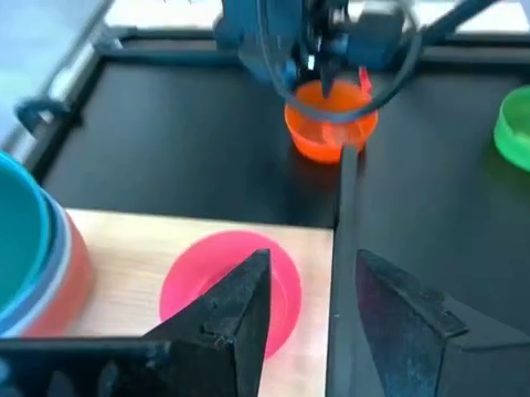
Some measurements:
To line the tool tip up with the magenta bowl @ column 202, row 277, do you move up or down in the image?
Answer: down
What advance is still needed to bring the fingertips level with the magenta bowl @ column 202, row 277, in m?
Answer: about 0.180 m
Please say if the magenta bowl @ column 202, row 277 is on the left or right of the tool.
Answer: left
